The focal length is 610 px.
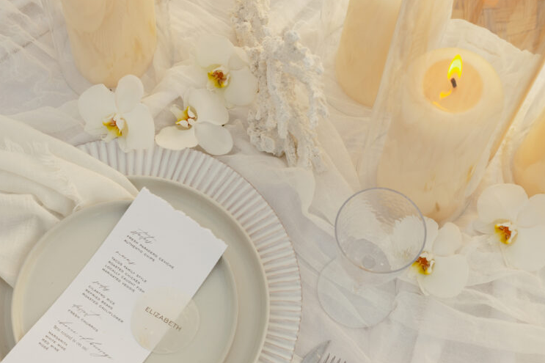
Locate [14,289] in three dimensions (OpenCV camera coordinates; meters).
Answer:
(-0.26, 0.11, 0.61)

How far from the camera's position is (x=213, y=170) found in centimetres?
74

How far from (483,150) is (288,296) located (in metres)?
0.26

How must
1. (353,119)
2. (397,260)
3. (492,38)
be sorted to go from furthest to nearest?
(353,119)
(397,260)
(492,38)

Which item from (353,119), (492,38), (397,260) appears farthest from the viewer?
(353,119)

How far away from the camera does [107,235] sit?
0.67m

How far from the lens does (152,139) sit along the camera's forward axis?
0.73 m

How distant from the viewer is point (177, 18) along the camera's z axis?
2.87ft

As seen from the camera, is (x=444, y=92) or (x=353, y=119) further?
(x=353, y=119)

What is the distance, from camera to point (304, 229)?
75 centimetres

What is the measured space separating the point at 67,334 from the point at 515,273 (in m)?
0.51

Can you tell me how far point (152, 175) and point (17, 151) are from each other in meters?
0.15

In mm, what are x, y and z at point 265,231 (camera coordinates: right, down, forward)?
(-8, 58, 706)

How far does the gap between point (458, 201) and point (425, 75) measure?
177mm

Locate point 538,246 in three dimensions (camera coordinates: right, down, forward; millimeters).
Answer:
(310, 76, 712)

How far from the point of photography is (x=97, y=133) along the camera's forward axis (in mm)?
745

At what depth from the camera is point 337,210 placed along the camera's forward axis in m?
0.75

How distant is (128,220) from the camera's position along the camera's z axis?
66cm

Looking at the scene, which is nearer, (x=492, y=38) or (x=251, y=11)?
(x=492, y=38)

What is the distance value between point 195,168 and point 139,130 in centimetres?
8

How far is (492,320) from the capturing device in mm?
701

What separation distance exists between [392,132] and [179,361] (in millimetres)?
336
